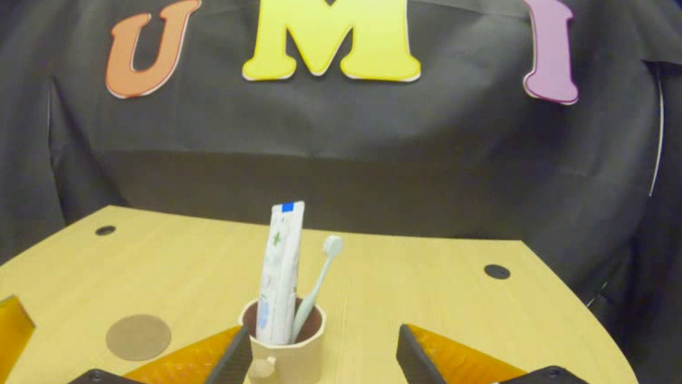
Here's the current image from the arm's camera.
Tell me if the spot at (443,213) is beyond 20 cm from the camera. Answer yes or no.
Yes.

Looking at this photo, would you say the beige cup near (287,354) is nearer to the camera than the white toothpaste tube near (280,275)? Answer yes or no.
Yes.

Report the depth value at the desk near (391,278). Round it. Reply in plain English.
The z-distance from the camera to the desk near (391,278) is 44 cm.

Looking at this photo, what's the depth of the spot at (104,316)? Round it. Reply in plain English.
The estimated depth of the spot at (104,316) from the camera is 27 cm.

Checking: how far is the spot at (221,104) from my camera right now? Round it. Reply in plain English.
The range from the camera to the spot at (221,104) is 53 cm.

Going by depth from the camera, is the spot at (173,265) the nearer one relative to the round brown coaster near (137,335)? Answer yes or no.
No.

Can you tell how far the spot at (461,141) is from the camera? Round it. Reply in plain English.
The camera sees the spot at (461,141) at a depth of 51 cm.

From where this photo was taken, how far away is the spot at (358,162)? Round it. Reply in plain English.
Measured from the camera, the spot at (358,162) is 54 cm away.

